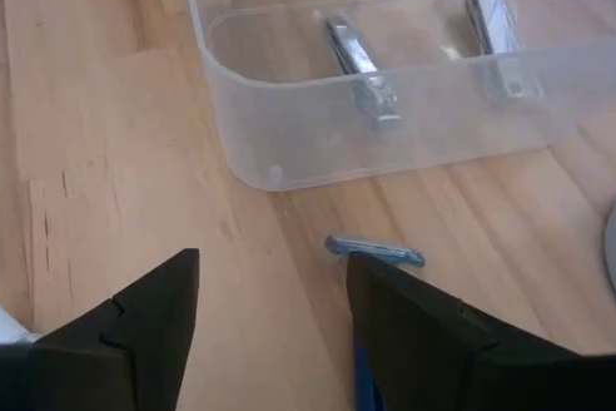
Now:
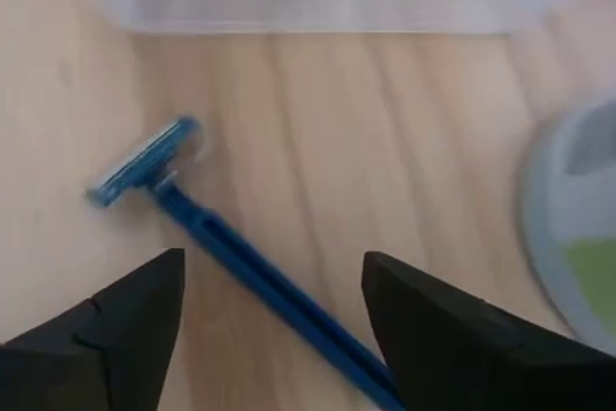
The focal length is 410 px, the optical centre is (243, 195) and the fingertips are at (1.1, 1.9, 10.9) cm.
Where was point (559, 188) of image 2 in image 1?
out of view
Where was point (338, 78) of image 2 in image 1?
[431, 201]
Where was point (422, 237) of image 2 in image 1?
[530, 304]
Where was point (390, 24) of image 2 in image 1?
[458, 153]
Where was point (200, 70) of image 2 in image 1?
[326, 211]
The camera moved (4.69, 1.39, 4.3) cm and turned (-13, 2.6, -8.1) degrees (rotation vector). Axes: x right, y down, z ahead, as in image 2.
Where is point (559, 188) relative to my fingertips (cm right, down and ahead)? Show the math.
Same point in image 1: out of view, so can't triangulate
Depth by eye ≈ 12.0 cm
Right of the camera ≈ 9.4 cm
Down from the camera ≈ -0.2 cm
Offset = (right, down, depth) − fingertips = (9.4, -0.2, 12.0) − (1.1, 1.9, 10.9) = (8.3, -2.1, 1.1) cm
Between the fingers? no
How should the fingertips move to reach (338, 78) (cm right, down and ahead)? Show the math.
Same point in image 1: (431, 201)
Lens distortion: small
Corrected for the turn = (431, 201) rotated by (13, -2.6, 8.1) degrees = (415, 133)
Shift in x = 415 − 338 = 77 px
Pixels from centre = 415 − 243 = 172 px
Depth = (focal length × move right − pixels from centre × move ahead) ÷ shift = (410 × 4.69 − 172 × 4.3) ÷ 77 = (1922.9 − 739.6) ÷ 77 = 1183.3 ÷ 77 = 15.4 cm
Right of the camera = (x − centre x) × depth ÷ focal length = (338 − 243) × 15.4 ÷ 410 = 3.6 cm
Down from the camera = (y − centre y) × depth ÷ focal length = (78 − 195) × 15.4 ÷ 410 = -4.4 cm
Offset = (right, down, depth) − fingertips = (3.6, -4.4, 15.4) − (1.1, 1.9, 10.9) = (2.5, -6.3, 4.5) cm
Between the fingers? no
